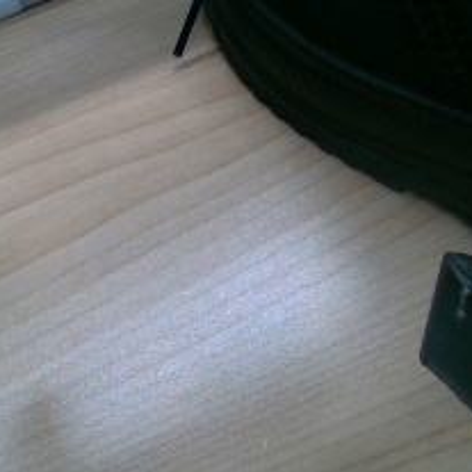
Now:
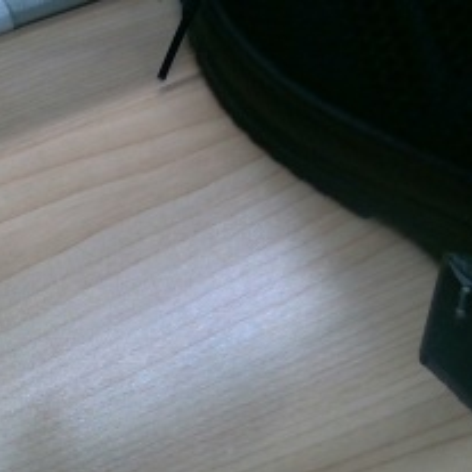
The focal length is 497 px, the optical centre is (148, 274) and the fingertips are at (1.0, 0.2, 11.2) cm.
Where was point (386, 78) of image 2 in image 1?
[426, 34]
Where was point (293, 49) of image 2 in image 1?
[319, 11]
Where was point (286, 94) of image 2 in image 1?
[313, 61]
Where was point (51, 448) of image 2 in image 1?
[73, 442]
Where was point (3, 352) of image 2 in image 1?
[20, 343]
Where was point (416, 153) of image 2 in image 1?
[461, 115]
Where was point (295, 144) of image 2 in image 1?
[323, 115]
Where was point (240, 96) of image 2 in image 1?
[261, 69]
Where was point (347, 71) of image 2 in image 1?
[381, 30]
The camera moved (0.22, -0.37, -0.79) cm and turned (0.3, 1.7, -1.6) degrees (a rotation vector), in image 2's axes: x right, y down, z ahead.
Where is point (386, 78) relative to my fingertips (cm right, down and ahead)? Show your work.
In image 1: (426, 34)
Lens distortion: small
Corrected for the turn = (426, 34) rotated by (-0.3, -1.7, 1.6) degrees = (413, 49)
Parallax in y = 49 - 78 = -29 px
Pixels from centre = 49 - 274 = -225 px
Depth = (focal length * move down - pixels from centre * move ahead) / parallax = (497 * (-0.37) - (-225) * (-0.79)) / (-29) = (-183.89 - 177.75) / (-29) = -361.64 / (-29) = 12.5 cm
Right of the camera = (x - centre x) * depth / focal length = (386 - 148) * 12.5 / 497 = 6.0 cm
Down from the camera = (y - centre y) * depth / focal length = (78 - 274) * 12.5 / 497 = -4.9 cm
From the fingertips = (right, down, depth) - fingertips = (6.0, -4.9, 12.5) - (1.0, 0.2, 11.2) = (5.0, -5.1, 1.3) cm
Between the fingers? no
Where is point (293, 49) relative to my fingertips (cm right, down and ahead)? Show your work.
In image 1: (319, 11)
Lens distortion: small
Corrected for the turn = (319, 11) rotated by (-0.3, -1.7, 1.6) degrees = (309, 21)
Parallax in y = 21 - 49 = -28 px
Pixels from centre = 21 - 274 = -253 px
Depth = (focal length * move down - pixels from centre * move ahead) / parallax = (497 * (-0.37) - (-253) * (-0.79)) / (-28) = (-183.89 - 199.87) / (-28) = -383.76 / (-28) = 13.7 cm
Right of the camera = (x - centre x) * depth / focal length = (293 - 148) * 13.7 / 497 = 4.0 cm
Down from the camera = (y - centre y) * depth / focal length = (49 - 274) * 13.7 / 497 = -6.2 cm
From the fingertips = (right, down, depth) - fingertips = (4.0, -6.2, 13.7) - (1.0, 0.2, 11.2) = (3.0, -6.4, 2.5) cm
Between the fingers? no
